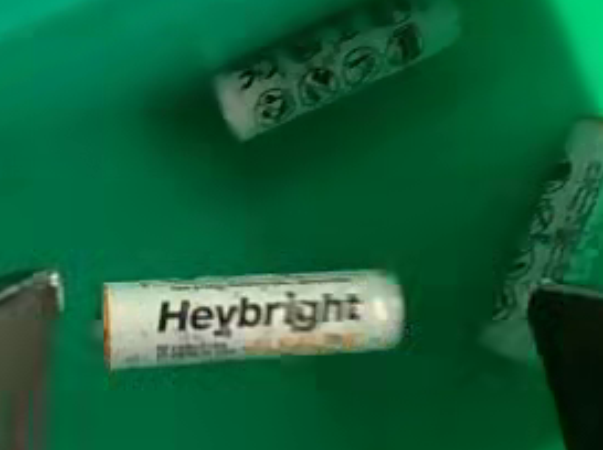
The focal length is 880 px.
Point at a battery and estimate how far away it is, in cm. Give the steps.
Location: (213, 318)
Edge pixels: (102, 326), (402, 310)
Size in the image = sqrt((402 - 102)^2 + (326 - 310)^2) = 300 px
True size: about 4.8 cm
Distance from the camera = focal length * true size / size in the image = 880 * 4.8 / 300 = 14.1 cm
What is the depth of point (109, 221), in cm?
16.7
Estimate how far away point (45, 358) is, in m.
0.100
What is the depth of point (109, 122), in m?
0.164
